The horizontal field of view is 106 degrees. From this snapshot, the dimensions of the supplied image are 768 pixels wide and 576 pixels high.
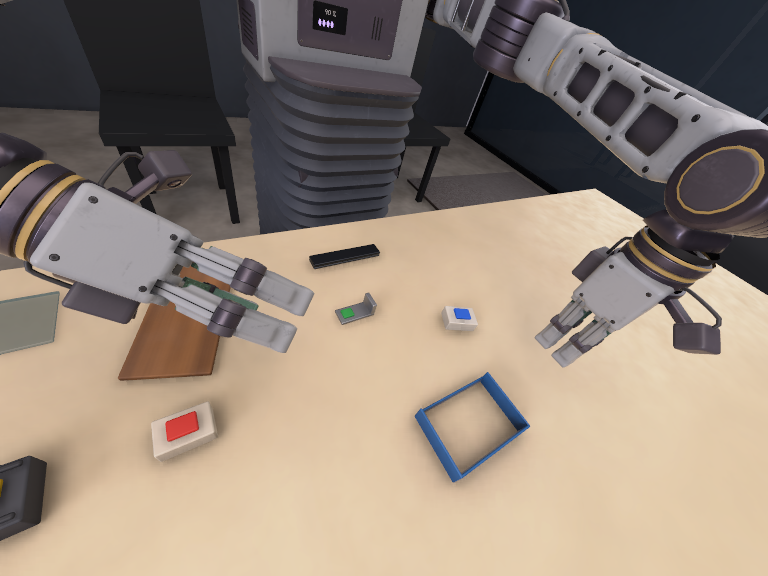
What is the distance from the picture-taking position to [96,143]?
1853mm

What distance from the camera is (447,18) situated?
1.953 feet

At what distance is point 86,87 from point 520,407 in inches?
123.98

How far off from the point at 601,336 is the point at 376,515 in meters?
0.304

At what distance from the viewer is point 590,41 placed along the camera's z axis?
0.341 metres

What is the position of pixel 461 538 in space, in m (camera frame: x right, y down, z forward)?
(0.077, 0.250, 0.292)

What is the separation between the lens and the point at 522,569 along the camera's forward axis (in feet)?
0.939

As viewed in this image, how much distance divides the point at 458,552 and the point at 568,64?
55.9cm

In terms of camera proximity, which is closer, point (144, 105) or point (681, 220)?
point (681, 220)

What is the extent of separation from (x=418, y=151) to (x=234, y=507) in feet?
10.371

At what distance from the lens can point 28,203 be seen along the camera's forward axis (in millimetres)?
162

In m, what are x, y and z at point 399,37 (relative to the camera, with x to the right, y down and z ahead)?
(0.033, -0.536, 0.627)

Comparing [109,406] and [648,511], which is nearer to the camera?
[109,406]

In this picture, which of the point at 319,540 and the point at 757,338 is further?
the point at 757,338

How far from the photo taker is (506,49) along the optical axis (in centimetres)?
43.6

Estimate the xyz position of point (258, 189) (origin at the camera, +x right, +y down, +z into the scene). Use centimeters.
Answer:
(-41.0, -32.2, 95.7)

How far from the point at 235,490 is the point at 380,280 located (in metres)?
0.341

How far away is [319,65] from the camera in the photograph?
1.892 ft

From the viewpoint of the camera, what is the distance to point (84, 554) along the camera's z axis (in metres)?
0.232

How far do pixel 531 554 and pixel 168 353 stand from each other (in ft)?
1.471

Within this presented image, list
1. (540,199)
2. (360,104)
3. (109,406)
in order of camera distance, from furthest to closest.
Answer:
(540,199) > (360,104) > (109,406)

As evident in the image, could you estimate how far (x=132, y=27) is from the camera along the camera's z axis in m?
1.222

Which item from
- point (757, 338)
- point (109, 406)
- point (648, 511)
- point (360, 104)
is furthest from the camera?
point (757, 338)
